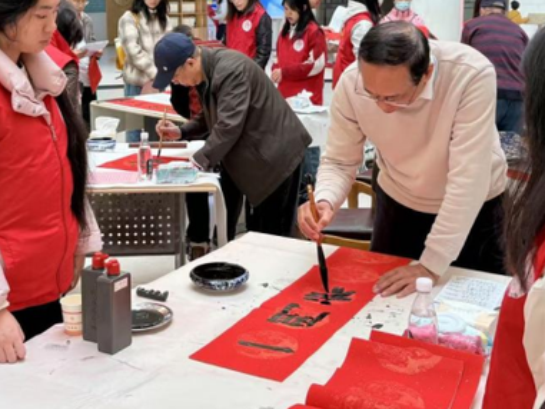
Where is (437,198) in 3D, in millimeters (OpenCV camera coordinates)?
(499, -20, 2590)

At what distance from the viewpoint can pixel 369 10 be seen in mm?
6451

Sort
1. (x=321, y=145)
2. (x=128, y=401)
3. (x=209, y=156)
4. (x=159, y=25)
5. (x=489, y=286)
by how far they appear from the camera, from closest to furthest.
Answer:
(x=128, y=401) → (x=489, y=286) → (x=209, y=156) → (x=321, y=145) → (x=159, y=25)

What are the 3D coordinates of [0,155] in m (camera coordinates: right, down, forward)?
(-0.62, -0.11, 1.86)

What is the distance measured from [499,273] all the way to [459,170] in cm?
53

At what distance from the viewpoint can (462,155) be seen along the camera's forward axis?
94.1 inches

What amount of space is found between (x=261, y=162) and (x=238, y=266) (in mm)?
1521

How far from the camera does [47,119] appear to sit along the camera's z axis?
1955 mm

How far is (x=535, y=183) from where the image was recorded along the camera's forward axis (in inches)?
48.1

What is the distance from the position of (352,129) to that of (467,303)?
0.73 metres

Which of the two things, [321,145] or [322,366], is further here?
[321,145]

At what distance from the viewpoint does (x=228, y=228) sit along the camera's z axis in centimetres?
426

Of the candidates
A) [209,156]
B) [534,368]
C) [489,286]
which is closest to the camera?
[534,368]

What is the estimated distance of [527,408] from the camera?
129 centimetres

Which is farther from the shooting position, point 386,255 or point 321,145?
point 321,145

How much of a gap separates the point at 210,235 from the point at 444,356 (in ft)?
8.82

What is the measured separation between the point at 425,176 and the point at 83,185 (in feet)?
3.36

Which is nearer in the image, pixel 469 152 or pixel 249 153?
pixel 469 152

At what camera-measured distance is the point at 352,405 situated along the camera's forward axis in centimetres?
151

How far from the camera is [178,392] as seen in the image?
167 cm

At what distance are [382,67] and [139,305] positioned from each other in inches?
34.9

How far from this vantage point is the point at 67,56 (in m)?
2.21

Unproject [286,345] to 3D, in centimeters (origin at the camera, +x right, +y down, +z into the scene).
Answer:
(3, 32, 192)
